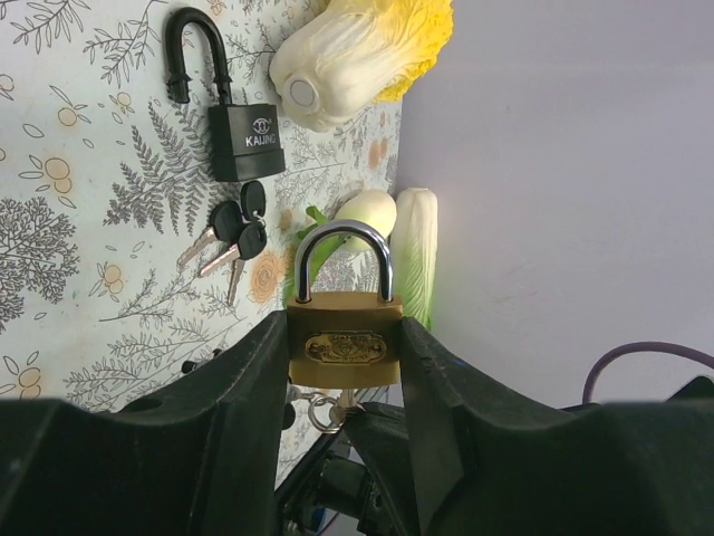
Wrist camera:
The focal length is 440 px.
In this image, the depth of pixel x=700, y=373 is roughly 622 mm.
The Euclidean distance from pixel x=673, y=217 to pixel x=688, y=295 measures 112 mm.
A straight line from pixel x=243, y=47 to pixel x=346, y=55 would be 72 mm long.
